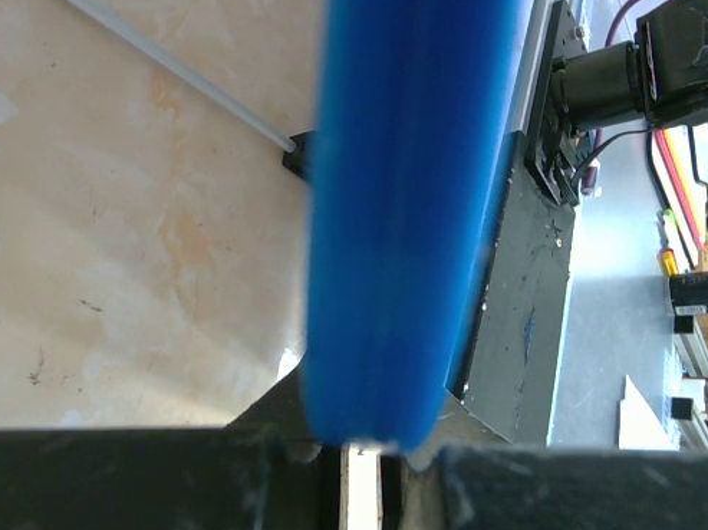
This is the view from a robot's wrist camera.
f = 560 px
Q1. which is nearer, point (312, 408) or point (445, 61)
A1. point (445, 61)

Q2. Quick check: how far is point (173, 40) from point (174, 154) in centimeters? No need to be exact. Number only.
A2. 4

Q3. Can you estimate how far point (312, 408) is from point (555, 187) in centimeters? No need to be exact. Number only.
A3. 40

Q4. what's the real distance point (445, 61) to point (237, 326)
(Unit: centimeters) No need to be exact. Number only.
A4. 16

Q5. Depth of point (530, 107) from the viewer in centimeters? No need to be exact. Number only.
A5. 42

